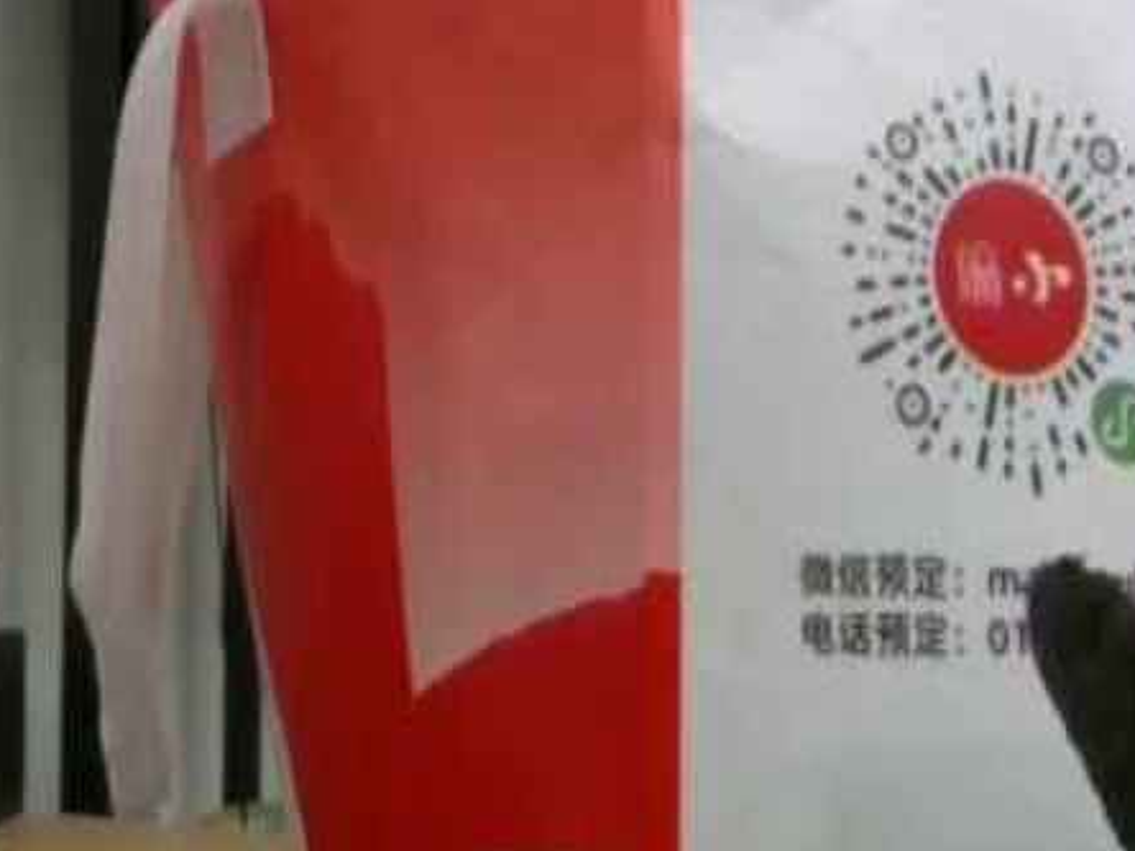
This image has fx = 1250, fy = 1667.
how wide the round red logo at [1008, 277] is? 2.2 cm
